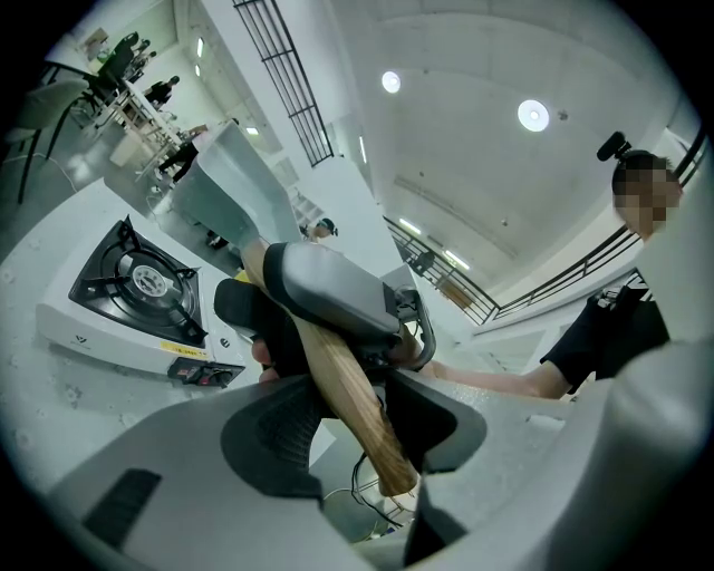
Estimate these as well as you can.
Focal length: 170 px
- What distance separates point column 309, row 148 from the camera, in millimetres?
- About 3854 mm.
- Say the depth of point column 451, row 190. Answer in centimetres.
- About 472.6 cm.
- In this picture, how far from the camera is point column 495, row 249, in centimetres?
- About 478.2 cm.
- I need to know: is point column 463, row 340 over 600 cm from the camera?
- No.
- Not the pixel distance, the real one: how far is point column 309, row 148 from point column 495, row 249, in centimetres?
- About 668.9 cm.
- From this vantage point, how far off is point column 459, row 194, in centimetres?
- About 461.8 cm.
